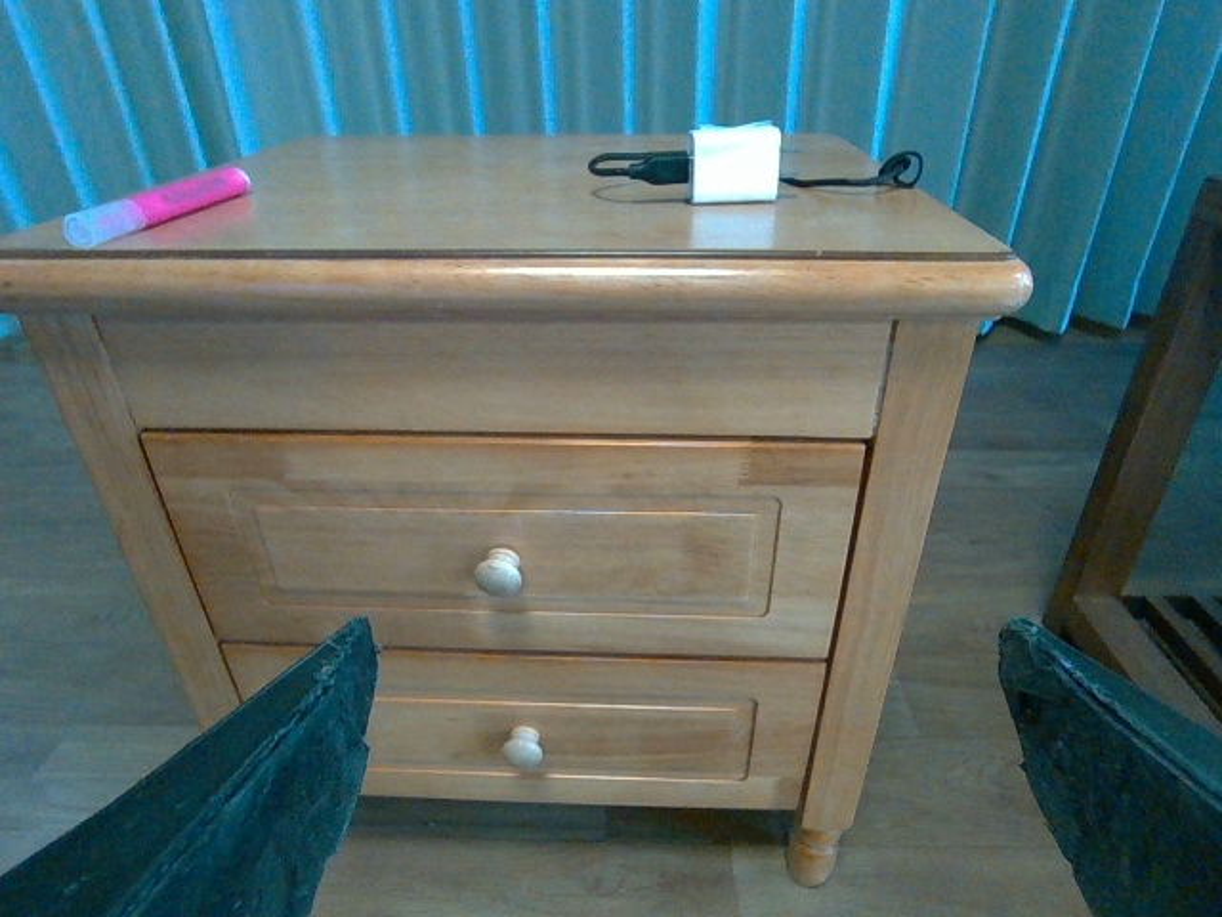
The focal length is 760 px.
What is the real-world size of the drawer at (x=659, y=549) at its longest?
a) 131.5 cm
b) 69.6 cm
c) 19.5 cm
d) 36.8 cm
Answer: d)
